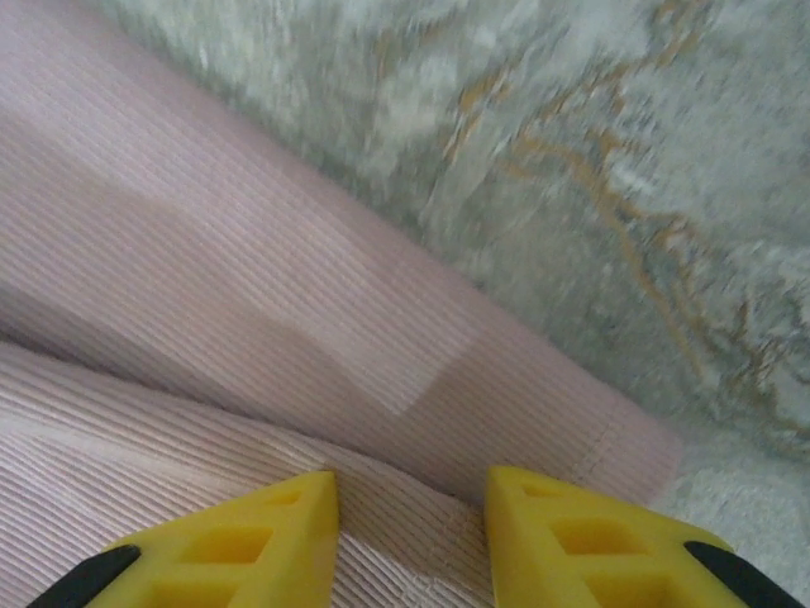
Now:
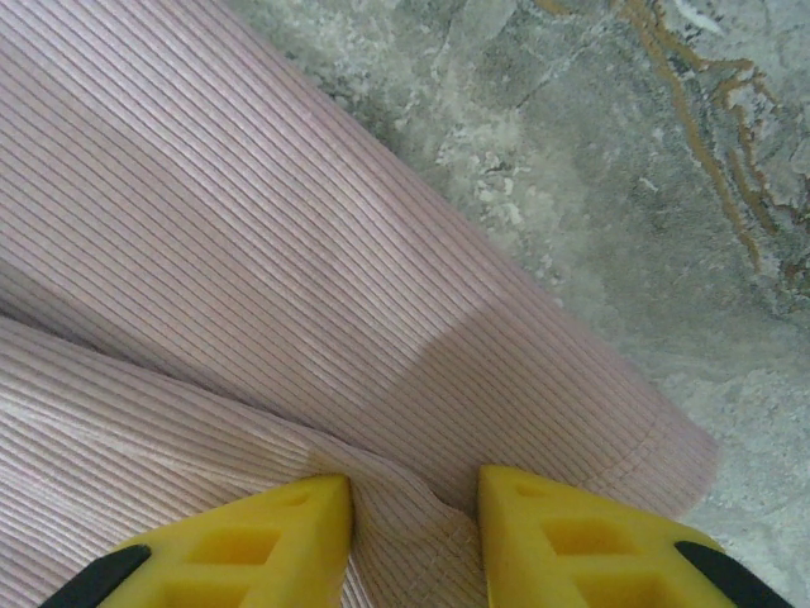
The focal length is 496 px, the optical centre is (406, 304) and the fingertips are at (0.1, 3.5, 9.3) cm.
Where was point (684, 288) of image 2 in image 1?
[634, 395]
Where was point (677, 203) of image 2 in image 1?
[626, 325]
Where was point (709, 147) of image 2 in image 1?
[651, 281]
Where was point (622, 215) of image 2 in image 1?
[577, 334]
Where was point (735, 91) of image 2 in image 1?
[672, 237]
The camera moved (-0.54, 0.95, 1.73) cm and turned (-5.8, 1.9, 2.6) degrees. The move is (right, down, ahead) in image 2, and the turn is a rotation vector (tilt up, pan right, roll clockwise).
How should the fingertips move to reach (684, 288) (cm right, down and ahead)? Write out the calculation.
In image 1: (634, 395)
Lens distortion: small
Corrected for the turn = (634, 395) rotated by (5.8, -1.9, -2.6) degrees = (614, 333)
Parallax in x = 614 - 684 = -70 px
Pixels from centre = 614 - 406 = 208 px
Depth = (focal length * move right - pixels from centre * move ahead) / parallax = (496 * (-0.54) - 208 * 1.73) / (-70) = (-267.84 - 359.84) / (-70) = -627.68 / (-70) = 9.0 cm
Right of the camera = (x - centre x) * depth / focal length = (684 - 406) * 9.0 / 496 = 5.0 cm
Down from the camera = (y - centre y) * depth / focal length = (288 - 304) * 9.0 / 496 = -0.3 cm
From the fingertips = (right, down, depth) - fingertips = (5.0, -0.3, 9.0) - (0.1, 3.5, 9.3) = (4.9, -3.8, -0.3) cm
Between the fingers? no
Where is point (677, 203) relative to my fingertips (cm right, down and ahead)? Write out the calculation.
In image 1: (626, 325)
Lens distortion: small
Corrected for the turn = (626, 325) rotated by (5.8, -1.9, -2.6) degrees = (607, 265)
Parallax in x = 607 - 677 = -70 px
Pixels from centre = 607 - 406 = 201 px
Depth = (focal length * move right - pixels from centre * move ahead) / parallax = (496 * (-0.54) - 201 * 1.73) / (-70) = (-267.84 - 347.73) / (-70) = -615.57 / (-70) = 8.8 cm
Right of the camera = (x - centre x) * depth / focal length = (677 - 406) * 8.8 / 496 = 4.8 cm
Down from the camera = (y - centre y) * depth / focal length = (203 - 304) * 8.8 / 496 = -1.8 cm
From the fingertips = (right, down, depth) - fingertips = (4.8, -1.8, 8.8) - (0.1, 3.5, 9.3) = (4.7, -5.3, -0.5) cm
Between the fingers? no
